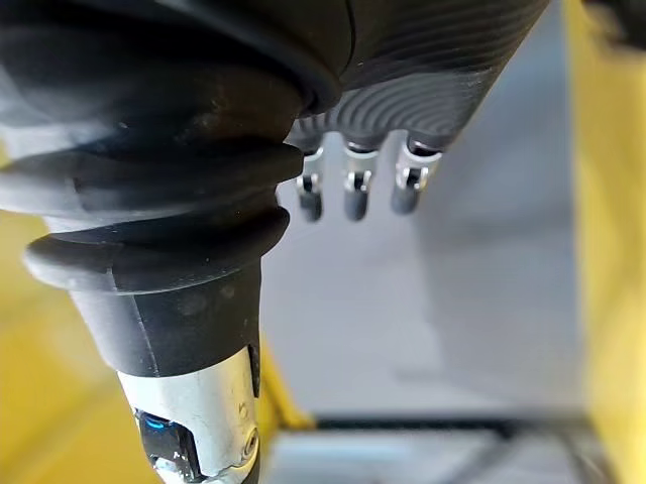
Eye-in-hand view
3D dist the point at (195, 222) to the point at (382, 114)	0.065 meters
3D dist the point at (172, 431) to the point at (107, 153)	0.056 meters
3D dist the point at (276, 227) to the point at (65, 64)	0.041 meters
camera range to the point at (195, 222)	0.055 meters
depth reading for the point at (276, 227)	0.067 meters
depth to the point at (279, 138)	0.063 meters
